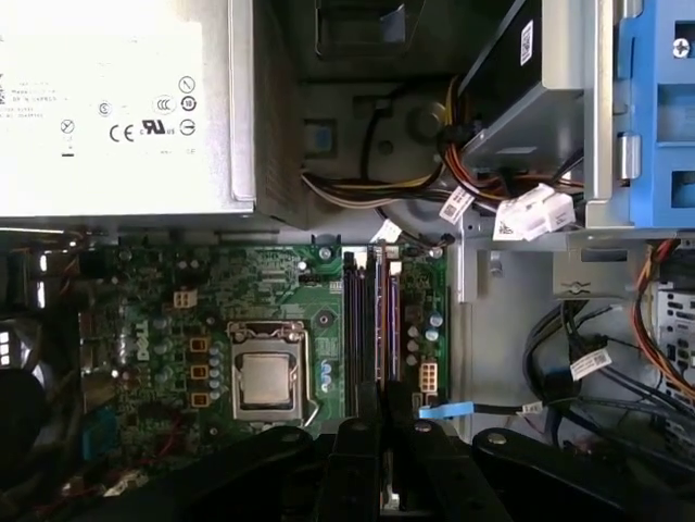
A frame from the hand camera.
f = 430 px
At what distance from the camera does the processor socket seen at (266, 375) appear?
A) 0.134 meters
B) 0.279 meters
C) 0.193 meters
B)
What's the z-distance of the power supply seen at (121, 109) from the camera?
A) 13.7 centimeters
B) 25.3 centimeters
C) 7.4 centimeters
A)
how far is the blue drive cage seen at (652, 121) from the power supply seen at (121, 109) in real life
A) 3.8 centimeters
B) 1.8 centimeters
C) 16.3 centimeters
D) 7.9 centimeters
C)
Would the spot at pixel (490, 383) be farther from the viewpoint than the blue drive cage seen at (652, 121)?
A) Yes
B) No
A)
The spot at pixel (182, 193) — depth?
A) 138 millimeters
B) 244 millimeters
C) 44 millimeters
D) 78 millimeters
A)
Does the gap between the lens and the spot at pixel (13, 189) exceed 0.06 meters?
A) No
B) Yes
B)
